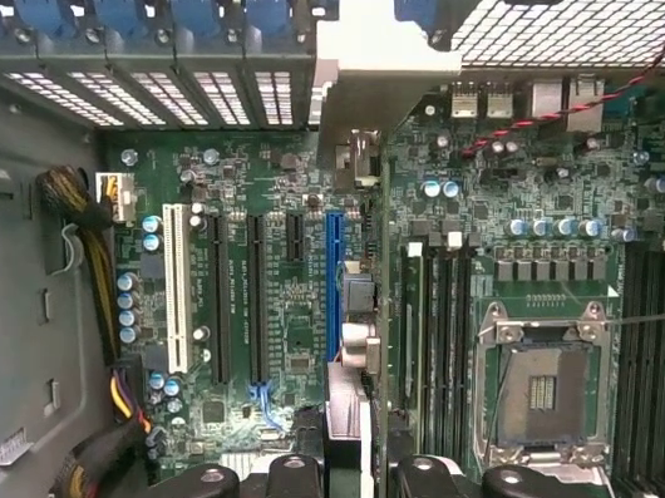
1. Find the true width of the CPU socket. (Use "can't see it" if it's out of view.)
Approximately 8 cm.
